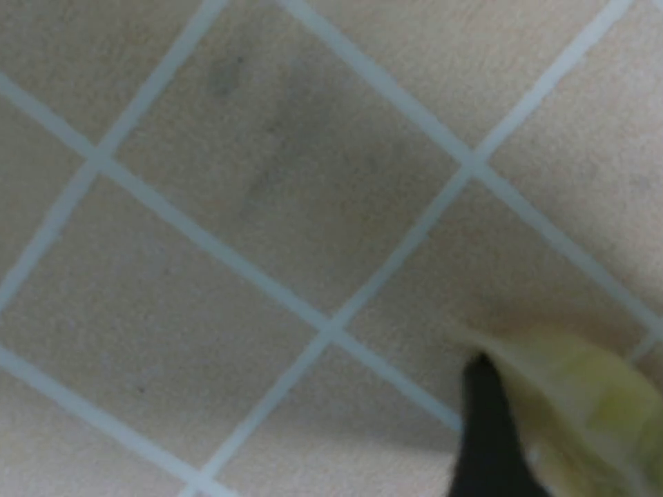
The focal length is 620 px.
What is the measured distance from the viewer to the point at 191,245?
4.43 inches

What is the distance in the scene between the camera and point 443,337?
119 millimetres

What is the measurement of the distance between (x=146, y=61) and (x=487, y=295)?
7.2cm

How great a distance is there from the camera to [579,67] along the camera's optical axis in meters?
0.108

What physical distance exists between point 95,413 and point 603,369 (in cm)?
9.5

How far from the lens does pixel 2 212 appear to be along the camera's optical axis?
0.361 feet

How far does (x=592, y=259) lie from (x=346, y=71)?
0.058 m

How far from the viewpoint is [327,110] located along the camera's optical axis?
0.108 m

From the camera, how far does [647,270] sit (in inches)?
4.62

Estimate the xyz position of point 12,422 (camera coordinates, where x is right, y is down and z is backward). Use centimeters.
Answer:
(-5.9, 3.2, -11.9)

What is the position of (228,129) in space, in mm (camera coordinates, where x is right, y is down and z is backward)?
(-17, -20, -108)

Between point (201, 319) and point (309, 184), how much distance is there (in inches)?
1.26

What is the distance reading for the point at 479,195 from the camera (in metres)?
0.112

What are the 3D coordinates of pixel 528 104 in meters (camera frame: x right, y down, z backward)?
(0.035, -0.025, -0.109)

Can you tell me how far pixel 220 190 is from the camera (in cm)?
11.0

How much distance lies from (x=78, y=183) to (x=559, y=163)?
84 mm

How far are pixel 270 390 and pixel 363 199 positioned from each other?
0.041m

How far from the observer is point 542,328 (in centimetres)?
11.9
